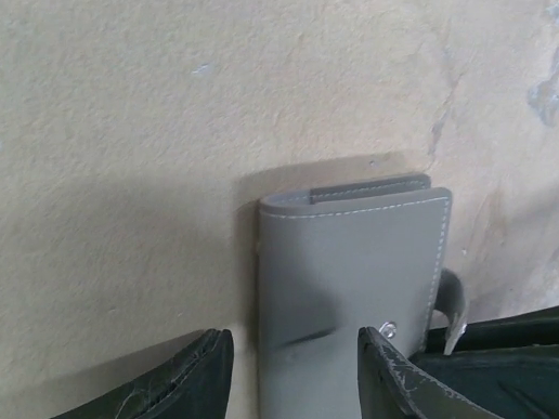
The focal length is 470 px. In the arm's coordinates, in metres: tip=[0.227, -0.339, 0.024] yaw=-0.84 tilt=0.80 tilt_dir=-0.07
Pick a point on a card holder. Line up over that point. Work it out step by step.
Card holder: at (352, 238)
Spot straight below the gripper: (282, 331)
Gap right in the image ≈ 0.025 m
Gap up in the image ≈ 0.029 m
Image right, in the arm's axes = (cos(yaw), sin(yaw)) = (cos(-0.84), sin(-0.84)) = (0.667, -0.745)
Image up, in the arm's axes = (-sin(yaw), cos(yaw)) = (0.745, 0.667)
Move = gap right × image right + gap up × image up = 0.025 × (0.667, -0.745) + 0.029 × (0.745, 0.667) = (0.038, 0.001) m
Target = tip + move = (0.227, -0.339) + (0.038, 0.001) = (0.265, -0.338) m
Length of the move = √(0.038² + 0.001²) = 0.038 m
Lined up already (within 0.02 m)? 0.038 ≥ 0.02, so no
